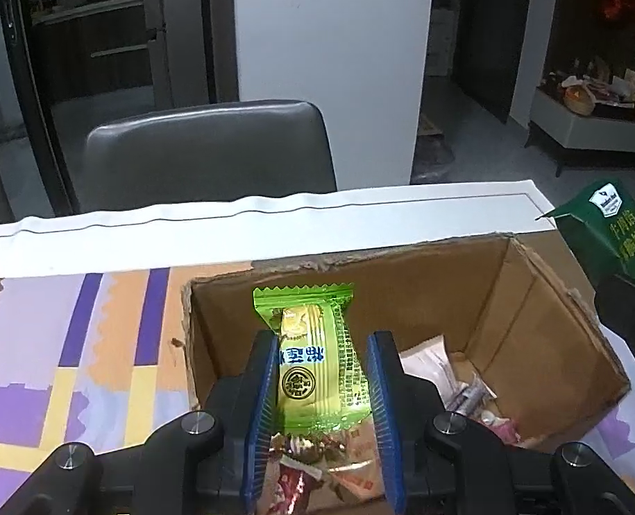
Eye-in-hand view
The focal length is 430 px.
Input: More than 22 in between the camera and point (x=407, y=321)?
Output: no
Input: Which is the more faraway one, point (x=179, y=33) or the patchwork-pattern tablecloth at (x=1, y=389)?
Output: point (x=179, y=33)
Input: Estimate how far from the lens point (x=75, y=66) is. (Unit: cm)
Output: approximately 267.3 cm
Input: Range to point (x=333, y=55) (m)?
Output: approximately 1.197 m
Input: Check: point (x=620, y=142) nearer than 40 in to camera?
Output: no
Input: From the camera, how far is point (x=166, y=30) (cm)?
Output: approximately 125.8 cm
